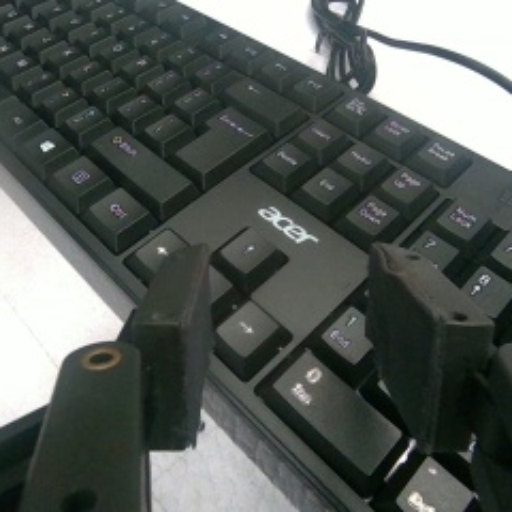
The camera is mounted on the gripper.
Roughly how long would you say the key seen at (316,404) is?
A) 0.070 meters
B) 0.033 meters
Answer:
B) 0.033 meters
